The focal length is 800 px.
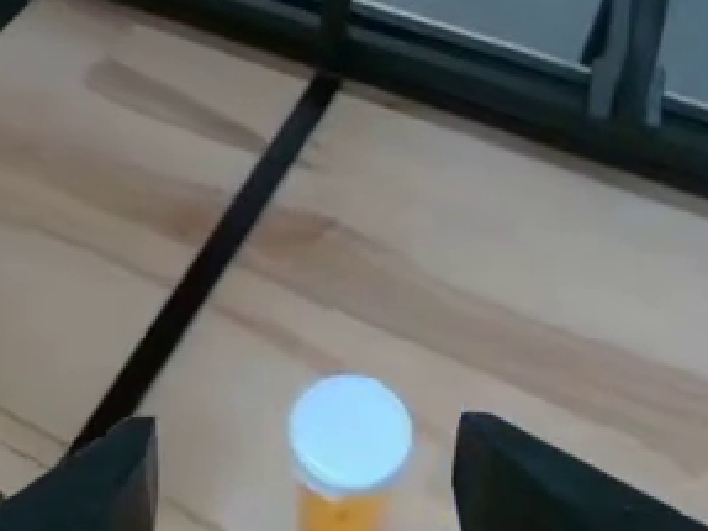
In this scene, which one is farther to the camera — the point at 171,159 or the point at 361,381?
the point at 171,159

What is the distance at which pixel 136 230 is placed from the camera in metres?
0.275

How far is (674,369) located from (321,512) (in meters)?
0.126

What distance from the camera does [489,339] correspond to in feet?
0.842

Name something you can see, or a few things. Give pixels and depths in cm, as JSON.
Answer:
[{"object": "small orange bottle", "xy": [349, 458], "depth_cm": 16.9}]

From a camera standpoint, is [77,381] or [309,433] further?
[77,381]

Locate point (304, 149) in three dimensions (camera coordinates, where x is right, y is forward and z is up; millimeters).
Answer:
(-19, 298, 43)

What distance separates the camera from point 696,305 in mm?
268

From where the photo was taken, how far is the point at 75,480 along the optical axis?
0.079 metres

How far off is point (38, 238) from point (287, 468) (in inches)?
4.81

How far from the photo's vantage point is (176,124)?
0.996 feet

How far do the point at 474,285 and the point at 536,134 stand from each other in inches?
2.68

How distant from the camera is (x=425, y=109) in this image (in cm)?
31.2

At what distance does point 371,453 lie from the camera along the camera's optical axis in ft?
0.557

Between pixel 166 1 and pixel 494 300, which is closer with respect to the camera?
pixel 494 300

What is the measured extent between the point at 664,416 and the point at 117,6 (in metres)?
0.266

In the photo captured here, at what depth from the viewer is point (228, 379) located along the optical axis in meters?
0.244

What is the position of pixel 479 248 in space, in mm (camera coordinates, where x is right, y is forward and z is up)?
(41, 277, 5)
